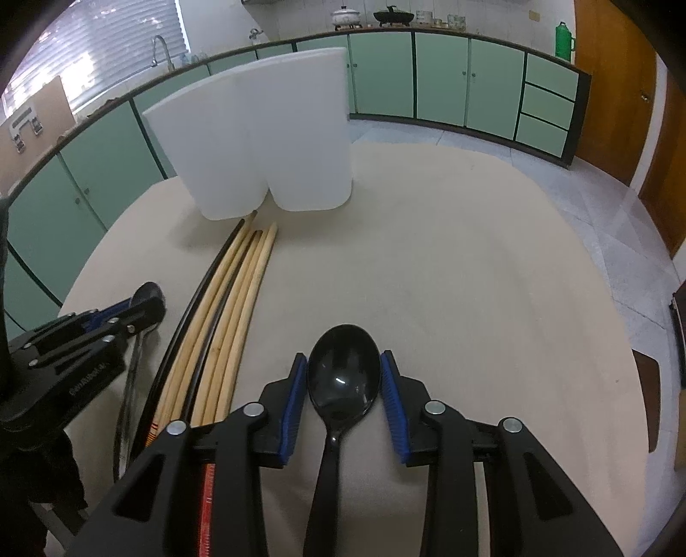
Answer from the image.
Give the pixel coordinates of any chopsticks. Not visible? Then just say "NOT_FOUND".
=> (x=232, y=321)
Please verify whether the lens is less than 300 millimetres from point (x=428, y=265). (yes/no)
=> Yes
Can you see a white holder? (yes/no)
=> Yes
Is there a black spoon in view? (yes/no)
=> Yes
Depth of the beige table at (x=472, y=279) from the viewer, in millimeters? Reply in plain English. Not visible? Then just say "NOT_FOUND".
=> 149 millimetres.
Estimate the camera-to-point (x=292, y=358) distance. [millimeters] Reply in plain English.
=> The depth is 133 millimetres.
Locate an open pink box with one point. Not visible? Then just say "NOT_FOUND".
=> NOT_FOUND
